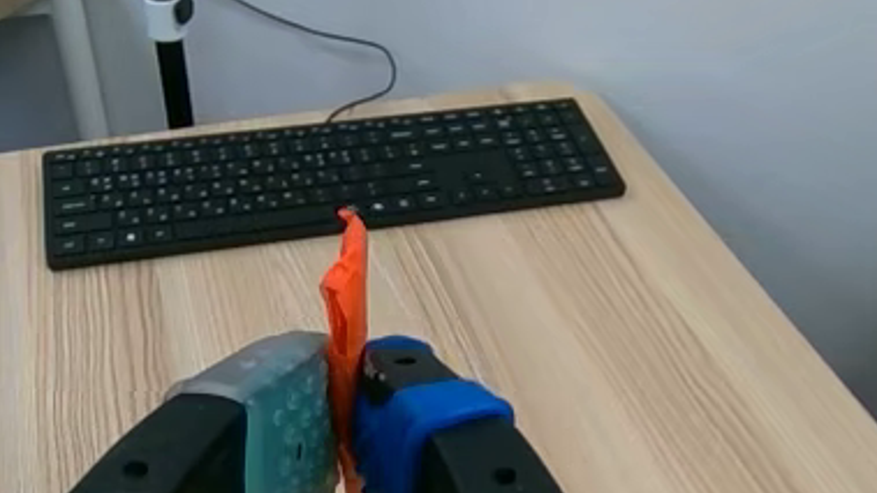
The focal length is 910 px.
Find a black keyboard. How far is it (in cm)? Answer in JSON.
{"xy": [329, 181], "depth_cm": 67.3}
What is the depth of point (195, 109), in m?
1.020
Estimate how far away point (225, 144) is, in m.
0.690
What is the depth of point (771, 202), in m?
0.825
